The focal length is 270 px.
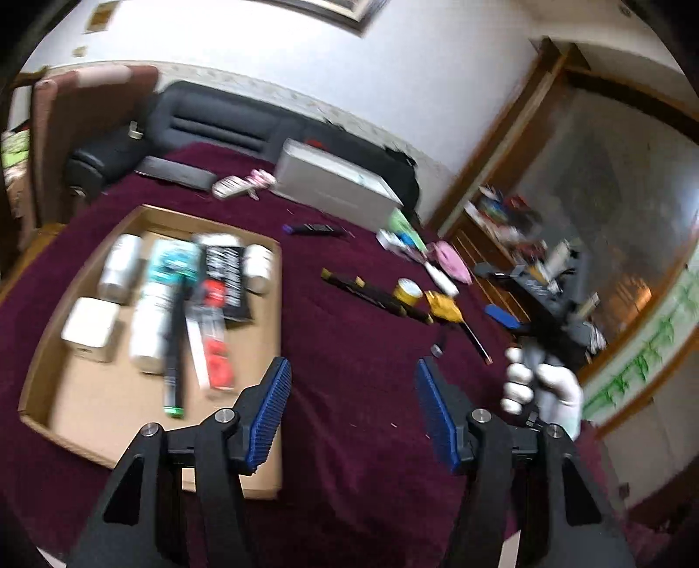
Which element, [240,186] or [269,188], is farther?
[269,188]

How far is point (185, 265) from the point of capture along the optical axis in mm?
251

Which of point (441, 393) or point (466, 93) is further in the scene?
point (466, 93)

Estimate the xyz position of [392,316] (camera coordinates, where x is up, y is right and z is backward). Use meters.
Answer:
(-0.032, 0.066, -0.423)

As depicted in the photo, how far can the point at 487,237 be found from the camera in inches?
51.10

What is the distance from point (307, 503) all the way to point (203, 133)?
159.8cm

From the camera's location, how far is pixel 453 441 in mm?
62

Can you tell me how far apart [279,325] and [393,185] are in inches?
60.48

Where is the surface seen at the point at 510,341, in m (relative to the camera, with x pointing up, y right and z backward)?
(-0.119, 0.414, -0.597)

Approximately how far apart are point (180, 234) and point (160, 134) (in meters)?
1.32

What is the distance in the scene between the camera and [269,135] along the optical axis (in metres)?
1.23

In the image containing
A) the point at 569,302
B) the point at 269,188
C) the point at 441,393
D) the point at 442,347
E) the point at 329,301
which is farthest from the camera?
the point at 269,188

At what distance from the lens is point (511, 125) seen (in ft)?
4.25

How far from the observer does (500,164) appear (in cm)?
131.5

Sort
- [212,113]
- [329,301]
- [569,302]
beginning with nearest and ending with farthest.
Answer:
[569,302], [329,301], [212,113]

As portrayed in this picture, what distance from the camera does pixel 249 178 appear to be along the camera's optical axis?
52.1 cm

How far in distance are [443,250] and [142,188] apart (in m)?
0.71

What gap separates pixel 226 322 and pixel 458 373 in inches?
13.67

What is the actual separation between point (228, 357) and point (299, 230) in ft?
0.93

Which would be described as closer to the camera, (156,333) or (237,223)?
(156,333)

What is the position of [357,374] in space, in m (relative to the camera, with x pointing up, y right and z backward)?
(-0.090, 0.008, -0.301)

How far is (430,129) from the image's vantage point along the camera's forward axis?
5.176 feet

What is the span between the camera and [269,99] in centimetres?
127.6
